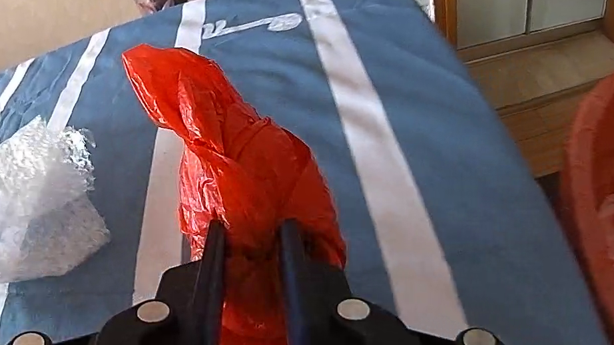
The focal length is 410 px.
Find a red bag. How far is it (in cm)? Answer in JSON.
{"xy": [248, 175], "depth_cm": 12.6}
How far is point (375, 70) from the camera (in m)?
0.285
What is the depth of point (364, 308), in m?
0.078
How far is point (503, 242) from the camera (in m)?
0.165
